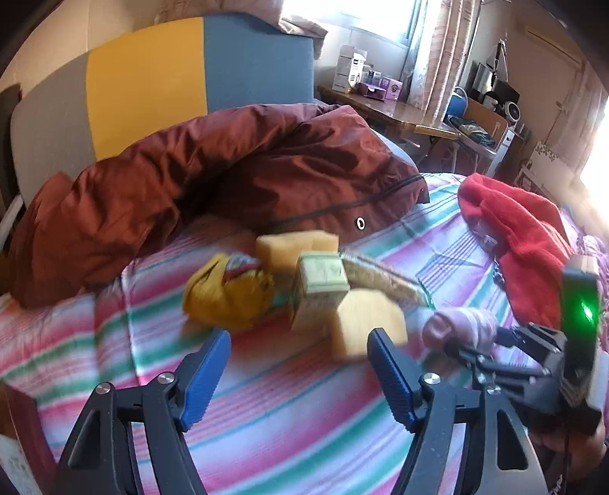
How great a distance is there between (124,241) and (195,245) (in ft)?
0.26

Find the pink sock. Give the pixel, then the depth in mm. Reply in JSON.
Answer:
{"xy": [458, 325], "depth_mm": 170}

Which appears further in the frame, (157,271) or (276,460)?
(157,271)

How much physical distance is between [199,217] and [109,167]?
13.1cm

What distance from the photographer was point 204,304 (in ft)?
0.54

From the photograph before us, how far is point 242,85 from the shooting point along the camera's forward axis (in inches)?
23.19

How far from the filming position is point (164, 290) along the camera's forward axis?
196mm

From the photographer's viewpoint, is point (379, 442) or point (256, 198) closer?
point (379, 442)

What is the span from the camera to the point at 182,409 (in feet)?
0.19

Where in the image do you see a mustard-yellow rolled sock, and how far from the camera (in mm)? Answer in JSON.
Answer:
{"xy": [228, 294], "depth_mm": 165}

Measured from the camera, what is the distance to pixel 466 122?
3.994 feet

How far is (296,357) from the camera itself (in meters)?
0.18

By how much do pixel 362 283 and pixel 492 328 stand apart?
144 millimetres

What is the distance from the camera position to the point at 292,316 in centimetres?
17.9

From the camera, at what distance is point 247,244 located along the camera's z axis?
0.818 feet

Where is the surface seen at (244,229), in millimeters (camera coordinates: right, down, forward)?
(-68, -21, 263)

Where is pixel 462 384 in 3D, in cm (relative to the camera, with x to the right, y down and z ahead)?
(16.3, 13.4, 16.9)

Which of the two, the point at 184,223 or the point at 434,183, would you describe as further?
the point at 434,183

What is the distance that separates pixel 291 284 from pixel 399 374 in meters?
0.11
